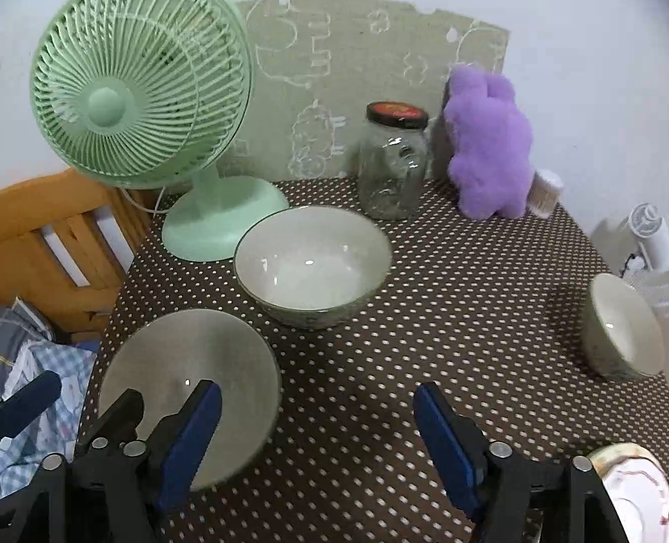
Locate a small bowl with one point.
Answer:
(622, 335)

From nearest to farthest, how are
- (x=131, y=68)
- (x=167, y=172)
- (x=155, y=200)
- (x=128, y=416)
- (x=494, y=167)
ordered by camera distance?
1. (x=128, y=416)
2. (x=131, y=68)
3. (x=167, y=172)
4. (x=494, y=167)
5. (x=155, y=200)

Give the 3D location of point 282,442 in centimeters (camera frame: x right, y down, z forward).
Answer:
(-3.7, 12.6, 20.3)

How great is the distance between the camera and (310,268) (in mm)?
288

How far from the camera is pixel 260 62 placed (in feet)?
1.090

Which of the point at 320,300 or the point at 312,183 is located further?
the point at 312,183

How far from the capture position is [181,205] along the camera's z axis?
376mm

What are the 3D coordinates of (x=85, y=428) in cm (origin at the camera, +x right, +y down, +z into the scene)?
(-22.6, 13.7, 18.6)

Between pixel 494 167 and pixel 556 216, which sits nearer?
pixel 494 167

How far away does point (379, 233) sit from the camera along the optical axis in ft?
0.856

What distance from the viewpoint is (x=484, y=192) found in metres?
0.370

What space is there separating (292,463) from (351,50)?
45.8cm

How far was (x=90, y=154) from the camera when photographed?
0.618 ft

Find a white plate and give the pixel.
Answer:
(637, 509)

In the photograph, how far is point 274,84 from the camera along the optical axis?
0.359 meters

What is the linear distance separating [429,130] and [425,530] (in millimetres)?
487

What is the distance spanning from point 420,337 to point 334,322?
8.6 centimetres

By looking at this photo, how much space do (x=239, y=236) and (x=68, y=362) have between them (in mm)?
552

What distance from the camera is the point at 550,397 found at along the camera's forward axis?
0.223 meters
